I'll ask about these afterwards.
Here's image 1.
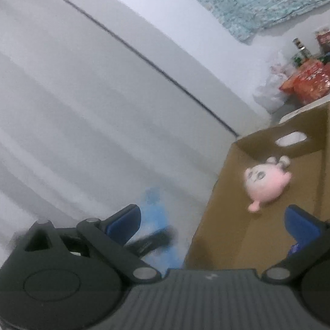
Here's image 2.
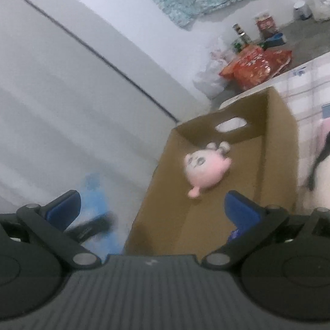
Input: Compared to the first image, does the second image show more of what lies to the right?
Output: Yes
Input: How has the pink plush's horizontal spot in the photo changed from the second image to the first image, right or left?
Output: Right
